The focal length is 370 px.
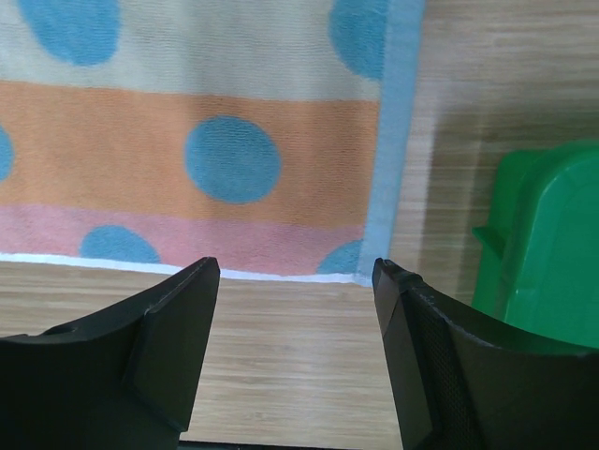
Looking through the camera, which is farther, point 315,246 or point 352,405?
point 352,405

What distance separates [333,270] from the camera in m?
0.201

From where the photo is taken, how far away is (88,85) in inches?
6.66

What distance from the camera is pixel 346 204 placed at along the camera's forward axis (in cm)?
18.3

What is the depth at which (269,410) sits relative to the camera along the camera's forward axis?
9.83 inches

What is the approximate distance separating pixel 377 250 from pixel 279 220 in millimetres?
54

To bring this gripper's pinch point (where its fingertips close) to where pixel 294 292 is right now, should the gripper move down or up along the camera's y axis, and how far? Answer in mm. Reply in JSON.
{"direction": "down", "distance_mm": 21}

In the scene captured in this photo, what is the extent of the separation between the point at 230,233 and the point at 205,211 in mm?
18

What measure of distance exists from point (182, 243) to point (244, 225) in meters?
0.037

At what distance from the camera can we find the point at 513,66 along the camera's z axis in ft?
0.514

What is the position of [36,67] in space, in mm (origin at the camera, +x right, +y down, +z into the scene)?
(-122, -73, 167)

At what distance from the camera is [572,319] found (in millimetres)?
133

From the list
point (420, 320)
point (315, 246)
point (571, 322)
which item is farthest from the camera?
point (315, 246)

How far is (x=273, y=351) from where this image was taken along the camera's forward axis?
0.751 ft

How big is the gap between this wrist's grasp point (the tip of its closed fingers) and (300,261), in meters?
0.050

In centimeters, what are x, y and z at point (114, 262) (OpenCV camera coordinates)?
(-10.6, 2.2, 20.8)

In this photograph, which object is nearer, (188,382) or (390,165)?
(188,382)

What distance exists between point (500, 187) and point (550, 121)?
0.122ft

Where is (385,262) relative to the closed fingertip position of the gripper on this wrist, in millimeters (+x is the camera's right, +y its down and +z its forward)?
(36, -3, -6)

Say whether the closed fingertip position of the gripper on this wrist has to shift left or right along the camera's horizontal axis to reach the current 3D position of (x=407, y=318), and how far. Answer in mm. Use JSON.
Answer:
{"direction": "right", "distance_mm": 34}

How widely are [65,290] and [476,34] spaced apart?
257 millimetres

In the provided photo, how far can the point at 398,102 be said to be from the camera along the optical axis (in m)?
0.164

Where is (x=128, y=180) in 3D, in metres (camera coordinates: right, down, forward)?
(-0.087, -0.022, 0.185)

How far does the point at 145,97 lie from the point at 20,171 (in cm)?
7.9

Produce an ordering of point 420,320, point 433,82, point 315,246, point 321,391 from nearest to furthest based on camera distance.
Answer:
point 420,320 < point 433,82 < point 315,246 < point 321,391

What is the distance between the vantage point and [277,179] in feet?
0.591

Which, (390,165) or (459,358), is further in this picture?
(390,165)
